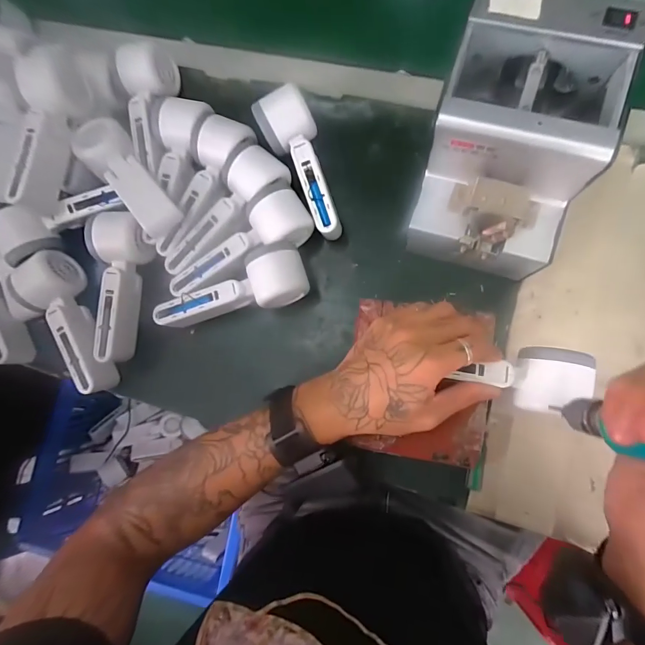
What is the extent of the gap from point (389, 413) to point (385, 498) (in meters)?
0.269

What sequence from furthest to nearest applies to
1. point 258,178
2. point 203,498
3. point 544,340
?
1. point 258,178
2. point 544,340
3. point 203,498

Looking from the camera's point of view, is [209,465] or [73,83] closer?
[209,465]

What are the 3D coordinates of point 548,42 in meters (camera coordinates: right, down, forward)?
(0.166, -0.205, 0.268)

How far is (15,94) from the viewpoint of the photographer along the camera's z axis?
1.327ft

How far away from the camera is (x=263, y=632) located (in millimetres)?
267

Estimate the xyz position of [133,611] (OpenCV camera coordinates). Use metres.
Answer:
(-0.143, 0.219, 0.289)

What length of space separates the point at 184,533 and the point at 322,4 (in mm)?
1518

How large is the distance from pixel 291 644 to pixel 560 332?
1.148 ft

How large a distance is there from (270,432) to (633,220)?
0.413 meters

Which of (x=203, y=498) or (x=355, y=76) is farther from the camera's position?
(x=355, y=76)

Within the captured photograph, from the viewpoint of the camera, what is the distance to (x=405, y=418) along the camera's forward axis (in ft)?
0.931

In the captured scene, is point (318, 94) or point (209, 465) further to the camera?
point (318, 94)

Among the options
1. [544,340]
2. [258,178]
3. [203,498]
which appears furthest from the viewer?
[258,178]

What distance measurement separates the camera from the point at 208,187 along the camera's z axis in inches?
15.92

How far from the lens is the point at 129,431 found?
2.730 feet

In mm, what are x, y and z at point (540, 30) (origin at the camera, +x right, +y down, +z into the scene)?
(157, -210, 263)

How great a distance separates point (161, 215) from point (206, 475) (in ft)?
0.817

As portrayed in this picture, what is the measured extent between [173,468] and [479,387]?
0.265m

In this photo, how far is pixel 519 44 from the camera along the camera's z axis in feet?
0.903

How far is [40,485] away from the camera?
2.554 feet

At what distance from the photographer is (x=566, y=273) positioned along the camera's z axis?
373 millimetres

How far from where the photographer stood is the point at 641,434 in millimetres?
168
